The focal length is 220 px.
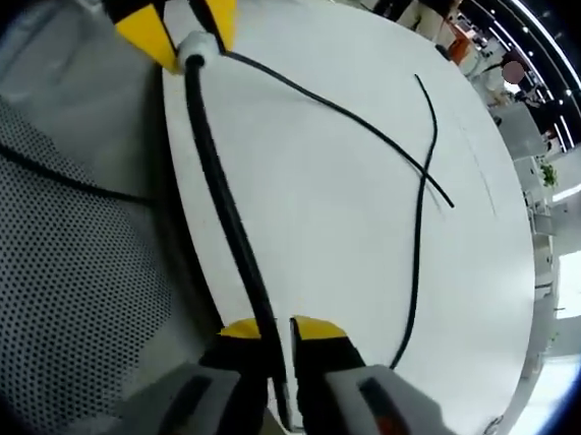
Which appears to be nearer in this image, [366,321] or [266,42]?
[366,321]

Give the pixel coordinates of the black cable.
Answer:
[226,212]

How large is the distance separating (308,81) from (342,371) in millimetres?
288

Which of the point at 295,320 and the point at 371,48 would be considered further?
the point at 371,48

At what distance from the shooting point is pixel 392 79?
0.986 ft

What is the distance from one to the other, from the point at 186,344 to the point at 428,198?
12.72 inches

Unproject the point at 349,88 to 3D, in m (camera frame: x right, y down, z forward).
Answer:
(0.083, -0.180, 0.254)

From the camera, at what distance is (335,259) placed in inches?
7.49

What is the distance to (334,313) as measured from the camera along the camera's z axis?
0.178 m

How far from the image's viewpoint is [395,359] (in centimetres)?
18.3

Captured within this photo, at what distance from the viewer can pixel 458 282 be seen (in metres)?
0.236

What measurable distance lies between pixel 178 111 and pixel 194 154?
0.198ft

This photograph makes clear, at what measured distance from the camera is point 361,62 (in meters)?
0.287

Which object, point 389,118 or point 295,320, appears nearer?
point 295,320

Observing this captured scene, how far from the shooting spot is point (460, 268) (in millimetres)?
242

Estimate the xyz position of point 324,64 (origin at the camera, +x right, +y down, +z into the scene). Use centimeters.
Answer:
(5.0, -22.6, 25.5)

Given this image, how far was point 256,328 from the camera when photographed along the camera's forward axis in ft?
0.292

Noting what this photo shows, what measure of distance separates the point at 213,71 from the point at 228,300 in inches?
9.86
